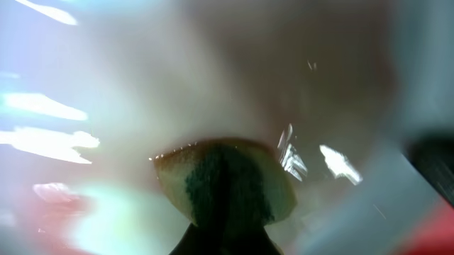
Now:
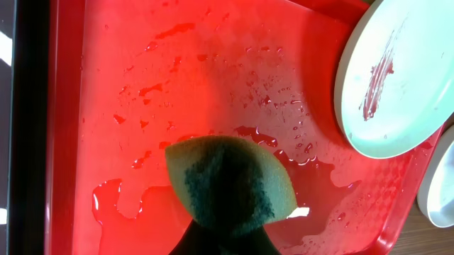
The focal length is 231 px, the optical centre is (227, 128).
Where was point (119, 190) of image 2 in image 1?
out of view
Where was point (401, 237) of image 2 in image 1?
out of view
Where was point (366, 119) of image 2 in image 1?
out of view
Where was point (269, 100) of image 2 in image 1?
out of view
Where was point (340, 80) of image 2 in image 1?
out of view
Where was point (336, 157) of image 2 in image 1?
out of view
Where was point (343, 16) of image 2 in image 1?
out of view
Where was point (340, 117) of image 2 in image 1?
out of view
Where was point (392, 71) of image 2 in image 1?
out of view
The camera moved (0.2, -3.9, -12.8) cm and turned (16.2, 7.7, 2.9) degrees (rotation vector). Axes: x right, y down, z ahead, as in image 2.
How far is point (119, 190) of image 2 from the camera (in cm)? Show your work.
In image 1: out of view, so can't triangulate
Depth: about 17.3 cm
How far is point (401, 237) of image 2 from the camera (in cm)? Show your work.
In image 1: out of view, so can't triangulate
Depth: about 35.8 cm
